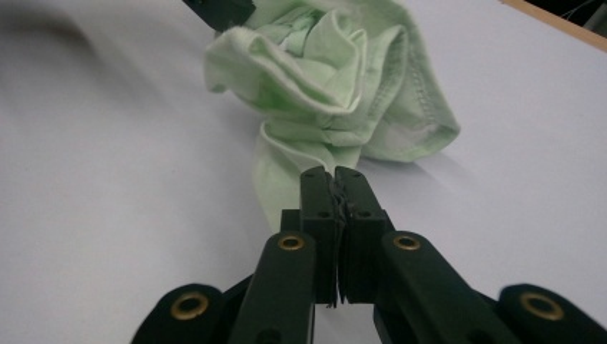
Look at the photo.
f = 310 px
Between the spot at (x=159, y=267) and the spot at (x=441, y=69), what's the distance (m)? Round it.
0.22
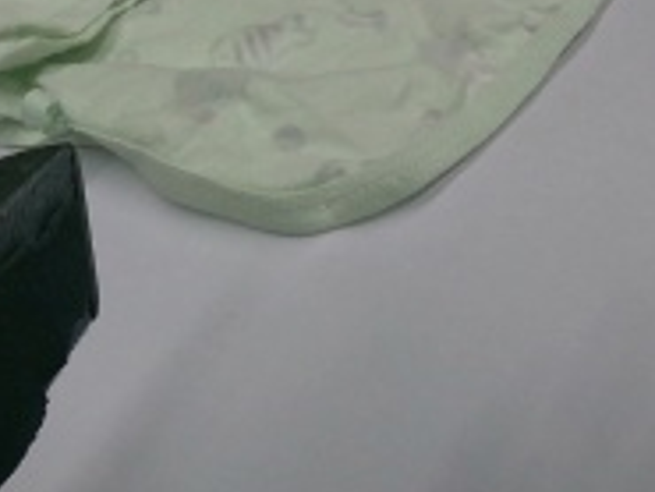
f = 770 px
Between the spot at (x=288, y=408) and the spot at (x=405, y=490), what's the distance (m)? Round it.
0.03
